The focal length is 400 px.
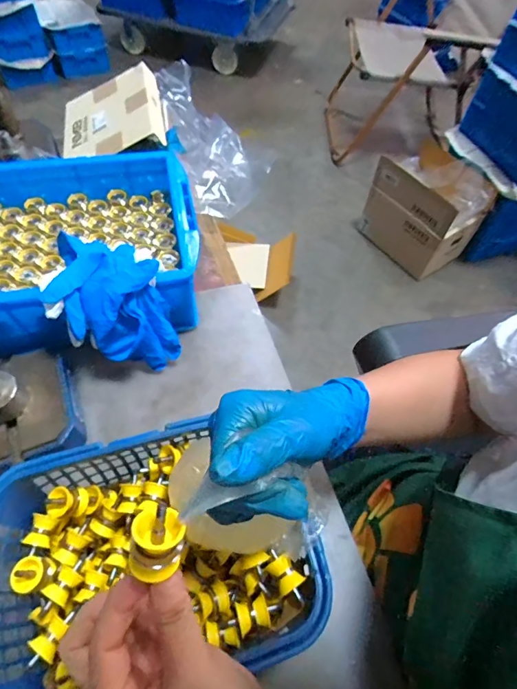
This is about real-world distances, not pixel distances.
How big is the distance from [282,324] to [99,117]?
0.73 metres

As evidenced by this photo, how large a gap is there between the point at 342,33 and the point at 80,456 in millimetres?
2224

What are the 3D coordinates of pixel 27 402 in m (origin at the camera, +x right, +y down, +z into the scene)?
(-0.241, 0.061, 0.417)

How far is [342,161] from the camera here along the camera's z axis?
1.63 meters

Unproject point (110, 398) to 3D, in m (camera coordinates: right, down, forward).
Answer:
(-0.177, 0.065, 0.479)

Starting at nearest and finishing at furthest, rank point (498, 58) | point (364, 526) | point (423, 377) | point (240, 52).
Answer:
point (423, 377) < point (364, 526) < point (498, 58) < point (240, 52)

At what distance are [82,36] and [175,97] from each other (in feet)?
4.81

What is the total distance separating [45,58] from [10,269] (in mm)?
1851

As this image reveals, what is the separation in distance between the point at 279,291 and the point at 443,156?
0.66 m

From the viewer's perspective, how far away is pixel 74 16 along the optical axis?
5.626 feet

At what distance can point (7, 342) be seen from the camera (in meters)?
0.48

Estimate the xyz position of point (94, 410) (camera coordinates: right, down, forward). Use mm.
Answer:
(-194, 78, 473)

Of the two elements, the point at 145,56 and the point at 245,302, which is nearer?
the point at 245,302

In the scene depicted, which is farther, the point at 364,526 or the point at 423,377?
the point at 364,526

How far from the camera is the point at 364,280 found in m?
1.31

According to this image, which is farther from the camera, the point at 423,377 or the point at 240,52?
the point at 240,52

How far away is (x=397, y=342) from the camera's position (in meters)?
0.56

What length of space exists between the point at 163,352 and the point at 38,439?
158 mm

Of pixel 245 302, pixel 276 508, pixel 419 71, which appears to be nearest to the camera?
pixel 276 508

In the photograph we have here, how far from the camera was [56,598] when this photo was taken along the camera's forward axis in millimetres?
307

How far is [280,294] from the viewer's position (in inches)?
50.35

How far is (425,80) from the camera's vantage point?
4.354 ft

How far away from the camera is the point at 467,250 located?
1261 millimetres
